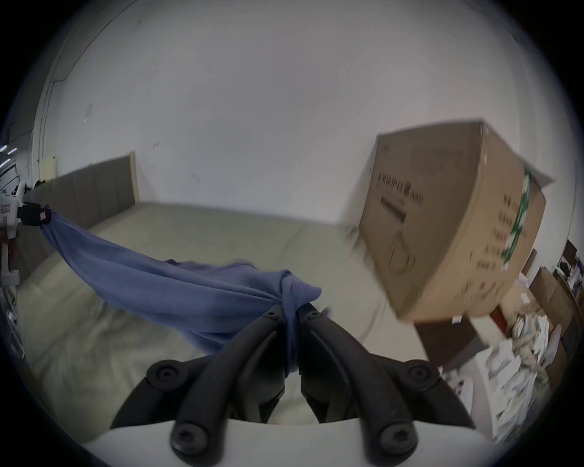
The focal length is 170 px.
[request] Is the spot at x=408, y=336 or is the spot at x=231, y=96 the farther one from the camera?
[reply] spot at x=231, y=96
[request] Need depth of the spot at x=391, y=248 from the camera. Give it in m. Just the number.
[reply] 0.498
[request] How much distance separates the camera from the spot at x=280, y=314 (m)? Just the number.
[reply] 0.093
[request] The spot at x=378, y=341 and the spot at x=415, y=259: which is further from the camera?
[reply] spot at x=415, y=259
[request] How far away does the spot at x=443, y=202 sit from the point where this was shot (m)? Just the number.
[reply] 0.277
